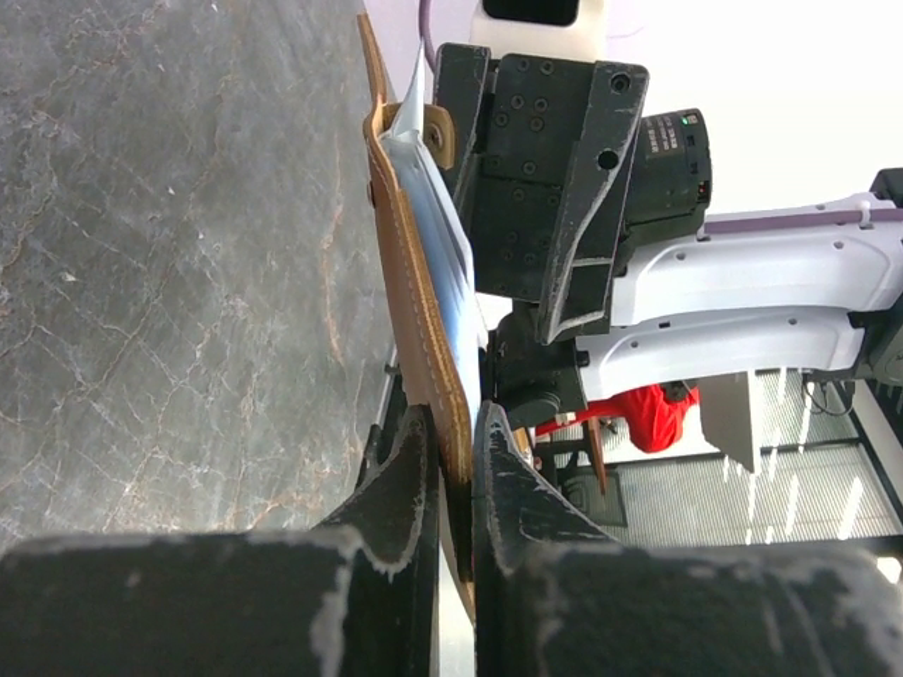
**Question:** How far are the pincers' tips from the brown leather located at (442, 402)?
A. 19 millimetres
B. 33 millimetres
**Answer:** B

